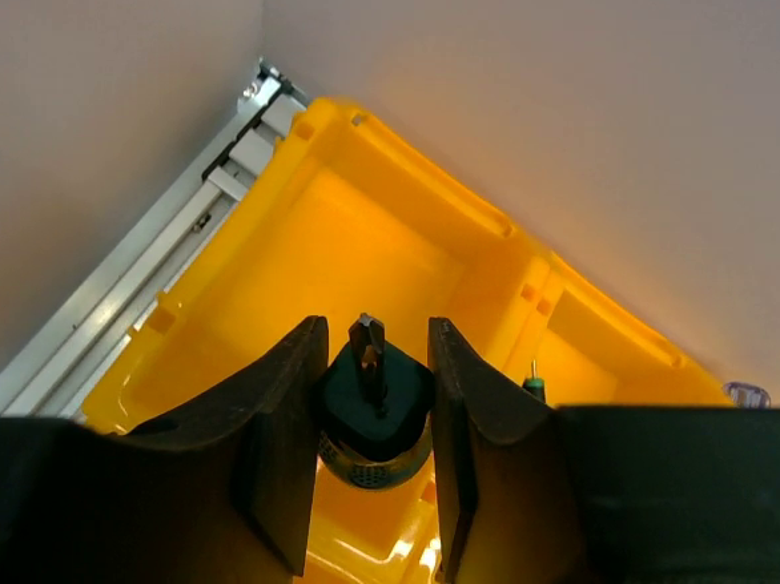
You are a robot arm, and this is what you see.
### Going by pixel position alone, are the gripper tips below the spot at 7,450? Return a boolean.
false

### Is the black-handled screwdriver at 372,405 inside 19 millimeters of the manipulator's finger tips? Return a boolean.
false

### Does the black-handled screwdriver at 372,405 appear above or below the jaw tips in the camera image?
below

